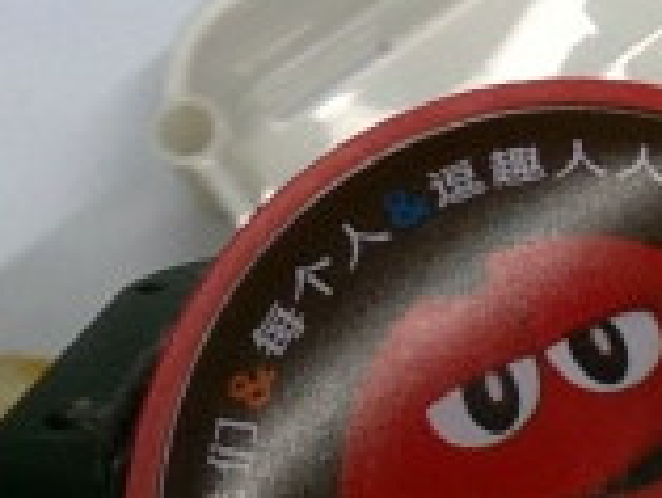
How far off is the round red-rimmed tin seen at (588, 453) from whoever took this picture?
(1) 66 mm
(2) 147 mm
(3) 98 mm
1
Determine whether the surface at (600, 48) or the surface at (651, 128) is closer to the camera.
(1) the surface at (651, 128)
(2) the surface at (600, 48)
1
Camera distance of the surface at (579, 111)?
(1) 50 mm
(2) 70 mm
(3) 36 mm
2
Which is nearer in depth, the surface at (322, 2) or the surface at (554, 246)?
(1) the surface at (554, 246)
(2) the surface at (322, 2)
1
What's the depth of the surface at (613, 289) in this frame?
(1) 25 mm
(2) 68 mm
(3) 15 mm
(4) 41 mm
2
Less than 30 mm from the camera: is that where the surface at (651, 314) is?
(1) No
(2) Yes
1
